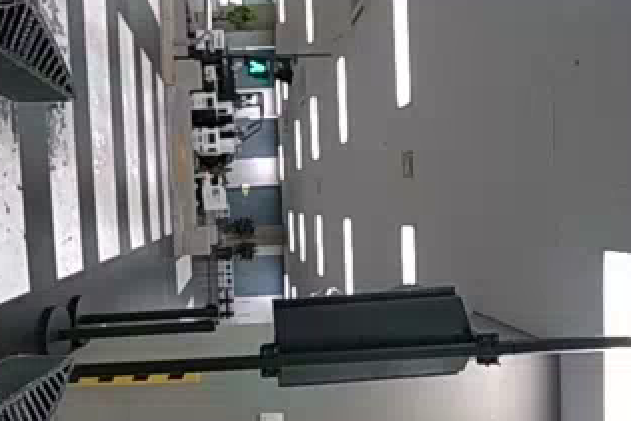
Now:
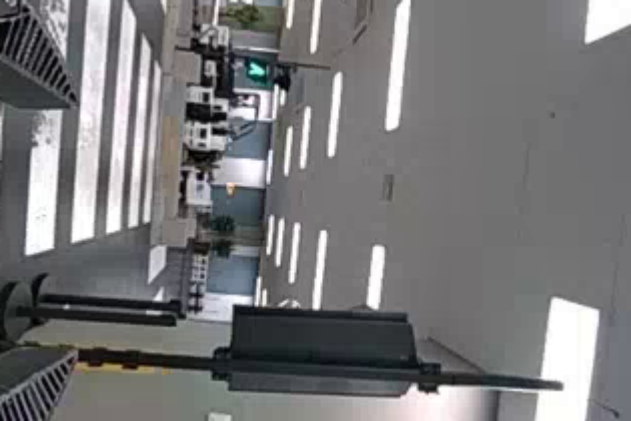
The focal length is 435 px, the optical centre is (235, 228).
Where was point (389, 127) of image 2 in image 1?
[401, 103]
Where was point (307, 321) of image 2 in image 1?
[351, 306]
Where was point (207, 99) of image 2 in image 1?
[211, 104]
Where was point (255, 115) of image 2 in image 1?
[261, 113]
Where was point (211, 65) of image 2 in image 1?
[211, 69]
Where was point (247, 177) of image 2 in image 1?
[261, 176]
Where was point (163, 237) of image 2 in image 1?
[186, 247]
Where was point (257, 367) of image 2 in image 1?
[307, 360]
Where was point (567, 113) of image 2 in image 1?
[593, 56]
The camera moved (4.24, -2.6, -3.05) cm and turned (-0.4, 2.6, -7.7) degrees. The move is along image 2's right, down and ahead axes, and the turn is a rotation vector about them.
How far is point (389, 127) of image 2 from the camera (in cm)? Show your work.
In image 1: (401, 103)
Lens distortion: small
With the camera's turn undone = (401, 103) rotated by (0.4, -2.6, 7.7) degrees = (394, 124)
Parallax in x = 394 − 389 = 5 px, too small to triangulate
Depth by eye ≈ 426.2 cm
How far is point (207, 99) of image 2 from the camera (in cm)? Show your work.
In image 1: (211, 104)
Lens distortion: small
With the camera's turn undone = (211, 104) rotated by (0.4, -2.6, 7.7) degrees = (208, 97)
Parallax in y = 97 − 99 = -2 px, too small to triangulate
Depth by eye ≈ 884.3 cm
